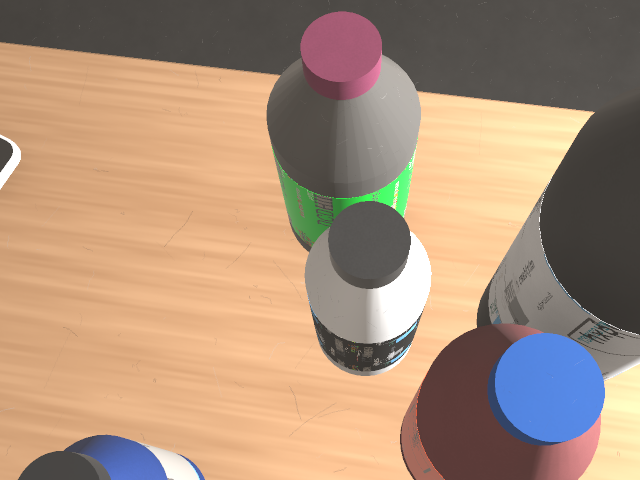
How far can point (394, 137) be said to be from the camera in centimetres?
31.3

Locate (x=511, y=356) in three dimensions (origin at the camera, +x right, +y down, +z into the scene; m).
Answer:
(0.054, 0.033, 0.215)

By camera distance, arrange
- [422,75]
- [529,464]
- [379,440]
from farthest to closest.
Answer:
1. [422,75]
2. [379,440]
3. [529,464]

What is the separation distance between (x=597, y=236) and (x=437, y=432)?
3.33 inches

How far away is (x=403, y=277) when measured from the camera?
294 mm

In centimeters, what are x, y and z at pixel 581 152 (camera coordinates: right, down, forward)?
(8.0, -2.7, 23.4)

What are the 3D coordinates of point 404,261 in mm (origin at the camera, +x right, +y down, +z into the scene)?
(30, 8, 274)

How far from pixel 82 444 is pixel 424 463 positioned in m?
0.132

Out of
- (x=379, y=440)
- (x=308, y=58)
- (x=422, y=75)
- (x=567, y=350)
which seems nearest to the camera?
(x=567, y=350)

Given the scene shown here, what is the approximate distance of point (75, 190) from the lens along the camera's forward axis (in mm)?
448

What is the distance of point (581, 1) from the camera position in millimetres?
1304

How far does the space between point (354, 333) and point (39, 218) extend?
0.742 feet

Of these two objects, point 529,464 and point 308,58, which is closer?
point 529,464

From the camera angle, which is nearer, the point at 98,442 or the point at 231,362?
the point at 98,442

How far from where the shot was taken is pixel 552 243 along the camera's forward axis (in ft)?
0.842

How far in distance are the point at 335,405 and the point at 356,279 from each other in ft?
0.475

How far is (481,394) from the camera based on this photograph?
0.236m

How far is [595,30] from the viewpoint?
4.215ft

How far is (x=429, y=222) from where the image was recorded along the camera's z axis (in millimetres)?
432

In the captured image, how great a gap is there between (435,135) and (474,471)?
0.795ft

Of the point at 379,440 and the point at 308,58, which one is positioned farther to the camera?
the point at 379,440

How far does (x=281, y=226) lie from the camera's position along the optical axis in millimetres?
435

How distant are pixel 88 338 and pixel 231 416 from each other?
0.091 meters
